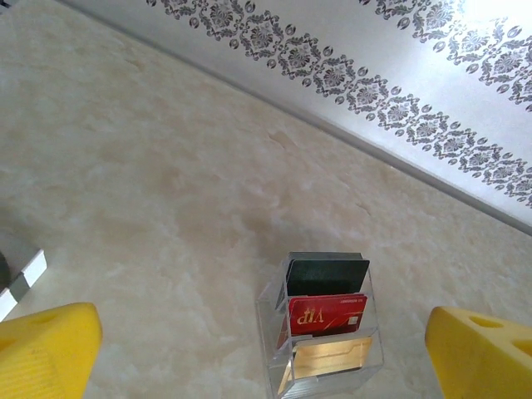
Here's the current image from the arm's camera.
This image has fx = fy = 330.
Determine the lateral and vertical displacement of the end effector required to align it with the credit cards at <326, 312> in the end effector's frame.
5.9 cm right; 15.3 cm down

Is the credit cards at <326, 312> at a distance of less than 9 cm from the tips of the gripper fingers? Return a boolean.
False

